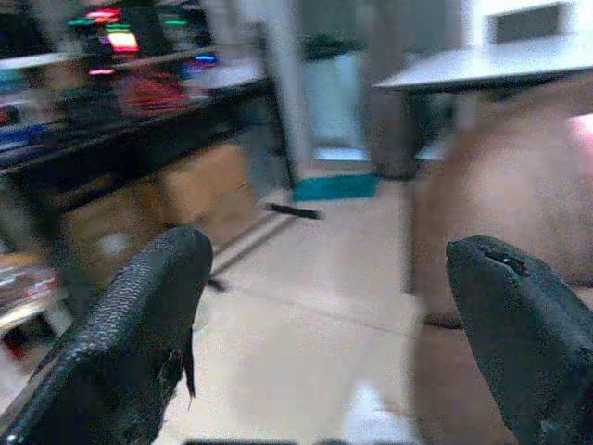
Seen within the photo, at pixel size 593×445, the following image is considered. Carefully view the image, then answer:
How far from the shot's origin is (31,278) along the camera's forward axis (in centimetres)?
116.8

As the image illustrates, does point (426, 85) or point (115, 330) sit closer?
point (115, 330)

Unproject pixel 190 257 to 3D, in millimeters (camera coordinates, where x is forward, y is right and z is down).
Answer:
(88, -27, 8)

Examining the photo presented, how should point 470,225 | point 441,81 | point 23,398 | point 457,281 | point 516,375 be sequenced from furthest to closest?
1. point 441,81
2. point 470,225
3. point 457,281
4. point 516,375
5. point 23,398

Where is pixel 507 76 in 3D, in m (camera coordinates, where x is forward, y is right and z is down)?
(0.843, 0.458, -0.329)

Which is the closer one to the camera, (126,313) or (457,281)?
(126,313)

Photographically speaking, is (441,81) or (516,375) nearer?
(516,375)

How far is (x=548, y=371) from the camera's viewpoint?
0.207 feet

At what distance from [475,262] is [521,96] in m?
0.79

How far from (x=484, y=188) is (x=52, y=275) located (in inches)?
50.76

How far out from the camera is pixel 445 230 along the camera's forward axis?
1.944 ft

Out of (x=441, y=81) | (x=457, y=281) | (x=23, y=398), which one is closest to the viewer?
(x=23, y=398)

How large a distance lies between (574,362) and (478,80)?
94.9cm

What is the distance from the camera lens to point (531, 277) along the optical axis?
0.07 m

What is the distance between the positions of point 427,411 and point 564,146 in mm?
498

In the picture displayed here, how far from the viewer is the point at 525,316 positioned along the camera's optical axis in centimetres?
6.9

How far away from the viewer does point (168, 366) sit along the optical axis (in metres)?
0.07

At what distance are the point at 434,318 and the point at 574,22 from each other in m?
1.16

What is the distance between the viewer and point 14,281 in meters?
1.13

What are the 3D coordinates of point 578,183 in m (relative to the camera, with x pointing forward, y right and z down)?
(0.638, 0.467, -0.068)

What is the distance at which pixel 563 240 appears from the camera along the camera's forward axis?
2.140 ft

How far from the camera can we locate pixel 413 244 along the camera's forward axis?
0.63 meters
